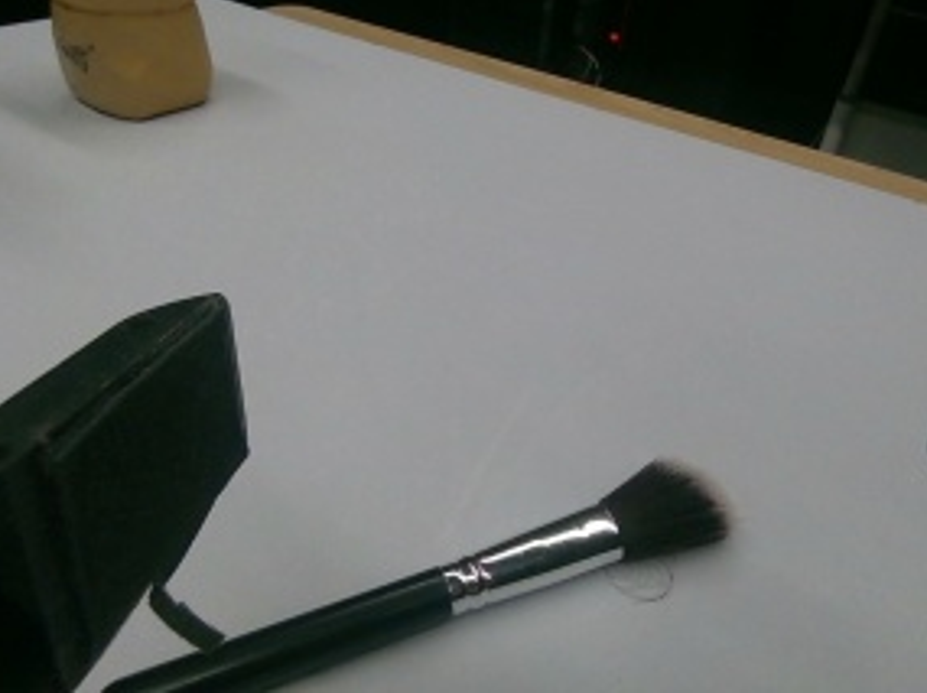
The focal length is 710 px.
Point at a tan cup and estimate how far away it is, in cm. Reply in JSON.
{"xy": [125, 14], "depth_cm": 36.3}
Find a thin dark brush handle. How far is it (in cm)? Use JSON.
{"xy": [304, 645], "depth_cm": 15.1}
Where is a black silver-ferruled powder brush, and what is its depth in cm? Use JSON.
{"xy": [661, 515], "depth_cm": 18.1}
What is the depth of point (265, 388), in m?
0.228
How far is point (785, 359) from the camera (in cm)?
26.3
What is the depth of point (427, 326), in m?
0.262
